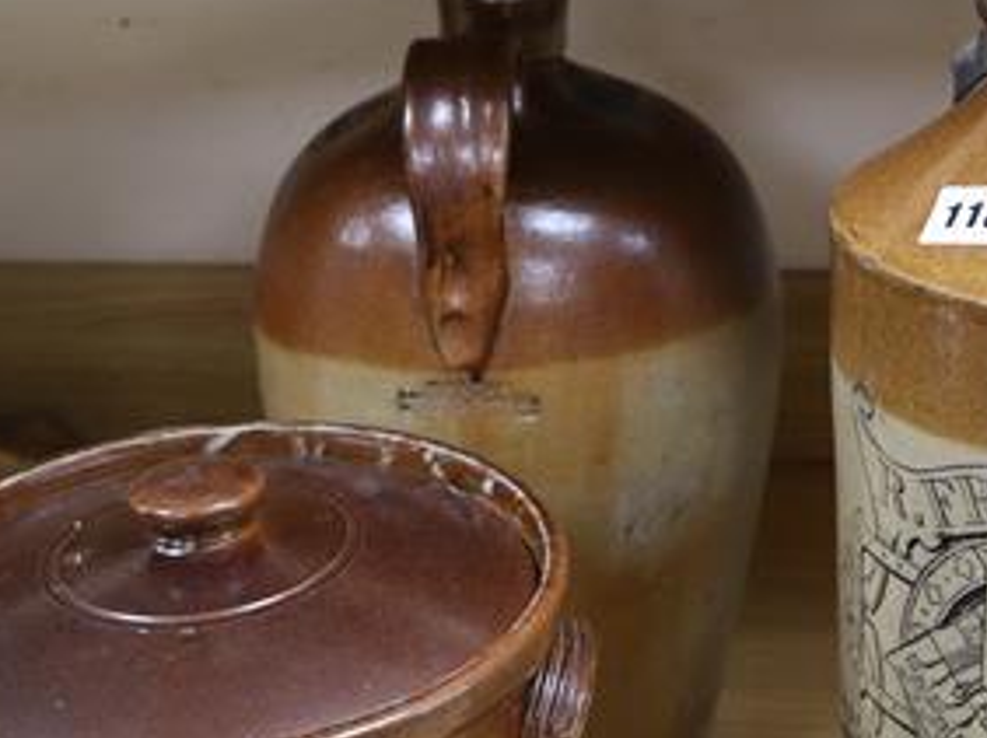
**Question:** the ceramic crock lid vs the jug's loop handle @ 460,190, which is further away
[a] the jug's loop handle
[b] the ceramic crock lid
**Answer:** [a]

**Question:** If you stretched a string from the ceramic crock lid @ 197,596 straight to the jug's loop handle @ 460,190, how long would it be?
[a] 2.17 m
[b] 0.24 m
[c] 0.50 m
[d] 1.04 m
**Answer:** [b]

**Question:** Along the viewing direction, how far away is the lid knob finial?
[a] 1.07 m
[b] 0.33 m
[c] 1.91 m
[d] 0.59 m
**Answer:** [a]

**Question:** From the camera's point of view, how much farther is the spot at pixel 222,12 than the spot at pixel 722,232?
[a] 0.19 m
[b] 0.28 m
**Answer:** [b]

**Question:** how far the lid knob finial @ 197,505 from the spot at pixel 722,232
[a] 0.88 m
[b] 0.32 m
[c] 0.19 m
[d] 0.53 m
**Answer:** [b]

